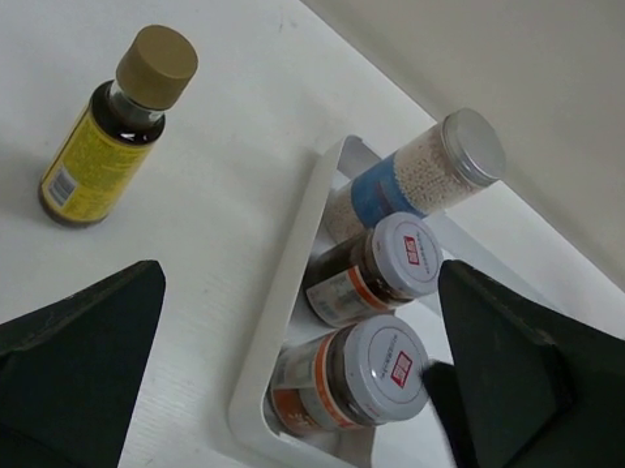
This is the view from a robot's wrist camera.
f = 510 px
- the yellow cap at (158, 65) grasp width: 3 centimeters
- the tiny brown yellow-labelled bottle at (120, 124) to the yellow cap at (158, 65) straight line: 4 centimeters
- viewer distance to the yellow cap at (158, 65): 21 centimeters
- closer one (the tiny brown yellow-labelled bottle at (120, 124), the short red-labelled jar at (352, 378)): the tiny brown yellow-labelled bottle
